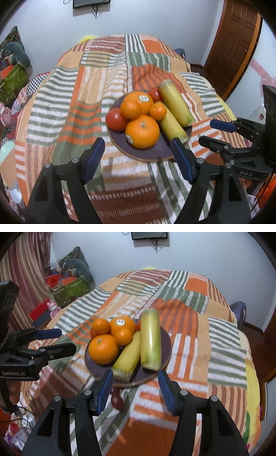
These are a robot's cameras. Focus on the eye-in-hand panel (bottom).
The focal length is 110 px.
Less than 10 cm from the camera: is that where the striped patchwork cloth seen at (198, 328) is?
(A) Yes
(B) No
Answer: B
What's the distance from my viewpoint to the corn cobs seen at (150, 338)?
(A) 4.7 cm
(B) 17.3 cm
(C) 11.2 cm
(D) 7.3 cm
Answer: B
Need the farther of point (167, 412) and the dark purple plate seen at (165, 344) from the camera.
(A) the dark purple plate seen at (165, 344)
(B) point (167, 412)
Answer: A
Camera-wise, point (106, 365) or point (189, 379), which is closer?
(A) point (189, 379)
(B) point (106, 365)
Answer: A
